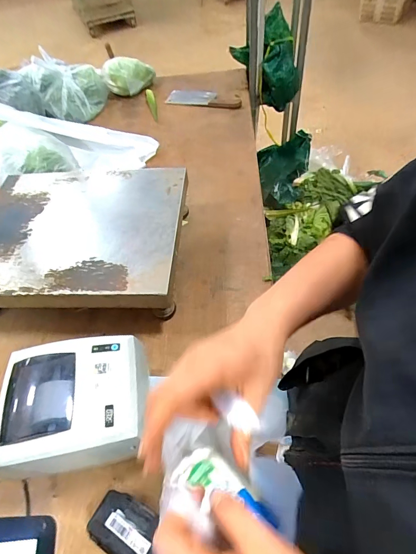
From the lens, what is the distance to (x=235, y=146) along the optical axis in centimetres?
108.8

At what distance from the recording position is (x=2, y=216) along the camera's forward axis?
32.84 inches

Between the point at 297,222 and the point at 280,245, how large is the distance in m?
0.127

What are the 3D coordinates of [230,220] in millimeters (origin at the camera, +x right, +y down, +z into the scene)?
(61, -151, 930)

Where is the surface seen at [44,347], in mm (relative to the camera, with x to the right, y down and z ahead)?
(-273, 118, 583)

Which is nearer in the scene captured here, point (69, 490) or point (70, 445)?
point (70, 445)

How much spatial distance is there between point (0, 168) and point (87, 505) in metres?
0.887

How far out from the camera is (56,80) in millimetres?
1215

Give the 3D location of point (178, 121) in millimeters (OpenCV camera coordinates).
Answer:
(-103, -537, 1200)

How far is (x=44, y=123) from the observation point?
1.101 m

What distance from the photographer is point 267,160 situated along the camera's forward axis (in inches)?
55.59

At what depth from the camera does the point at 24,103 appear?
1.145 meters

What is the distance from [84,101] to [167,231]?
0.824m

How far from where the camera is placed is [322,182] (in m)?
1.497

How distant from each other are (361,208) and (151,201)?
1.747 feet

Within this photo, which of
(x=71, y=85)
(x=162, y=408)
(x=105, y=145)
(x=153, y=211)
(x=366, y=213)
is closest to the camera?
(x=162, y=408)

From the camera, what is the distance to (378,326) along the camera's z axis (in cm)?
27.2

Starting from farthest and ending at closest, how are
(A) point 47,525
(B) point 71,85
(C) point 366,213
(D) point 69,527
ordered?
(B) point 71,85 → (D) point 69,527 → (A) point 47,525 → (C) point 366,213

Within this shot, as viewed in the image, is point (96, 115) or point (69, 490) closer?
point (69, 490)

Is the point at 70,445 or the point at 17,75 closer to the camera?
the point at 70,445

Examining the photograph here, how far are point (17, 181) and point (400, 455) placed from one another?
991 millimetres

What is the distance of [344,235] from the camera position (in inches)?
16.06

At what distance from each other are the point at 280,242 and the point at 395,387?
43.78 inches
